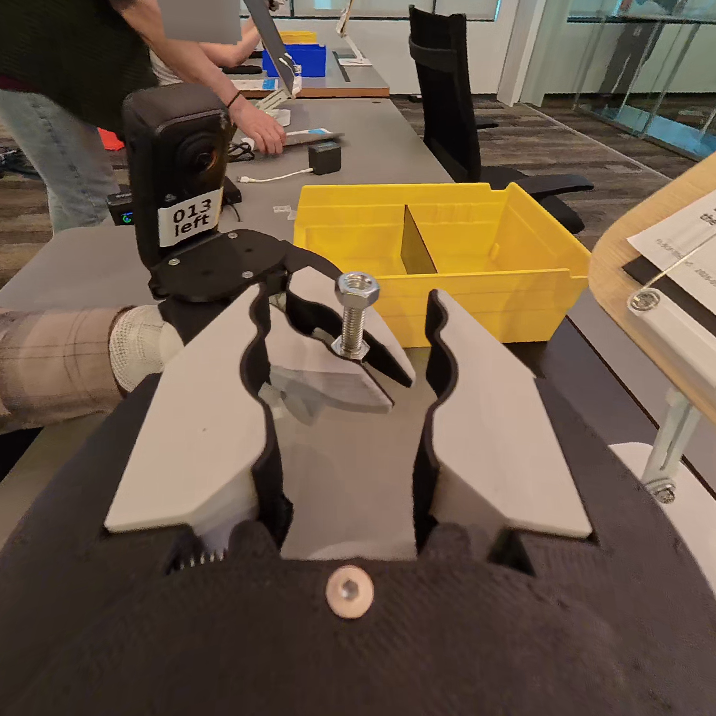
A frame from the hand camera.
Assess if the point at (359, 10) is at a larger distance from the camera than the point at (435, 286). yes
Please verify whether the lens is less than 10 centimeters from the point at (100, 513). yes
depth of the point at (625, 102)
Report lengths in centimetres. 403.4
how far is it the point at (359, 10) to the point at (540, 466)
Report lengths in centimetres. 535.8
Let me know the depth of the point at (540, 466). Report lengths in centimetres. 7.3
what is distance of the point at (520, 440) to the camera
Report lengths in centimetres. 7.8
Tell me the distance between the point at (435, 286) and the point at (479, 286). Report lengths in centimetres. 4.2
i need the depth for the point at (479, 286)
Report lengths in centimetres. 35.4
